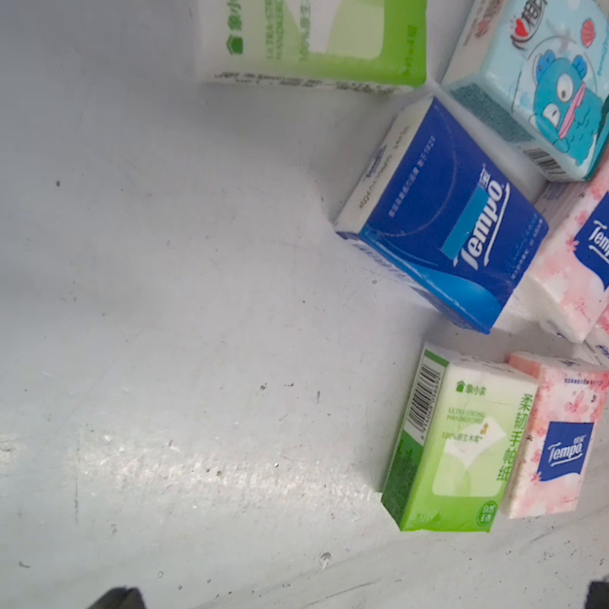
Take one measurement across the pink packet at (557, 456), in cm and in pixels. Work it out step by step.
Physical size ≈ 7.7 cm
Edge pixels: (556, 512), (560, 358)
Size in pixels = √((560 - 556)² + (512 - 358)²) = 154 px
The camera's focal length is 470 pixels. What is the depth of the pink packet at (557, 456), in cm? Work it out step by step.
Depth = focal length × physical size / size in pixels = 470 × 7.7 / 154 = 23.5 cm
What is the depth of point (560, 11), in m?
0.167
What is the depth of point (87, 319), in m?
0.152
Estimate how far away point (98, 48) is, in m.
0.135
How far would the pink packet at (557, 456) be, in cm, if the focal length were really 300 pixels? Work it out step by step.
Depth = focal length × physical size / size in pixels = 300 × 7.7 / 154 = 15.0 cm
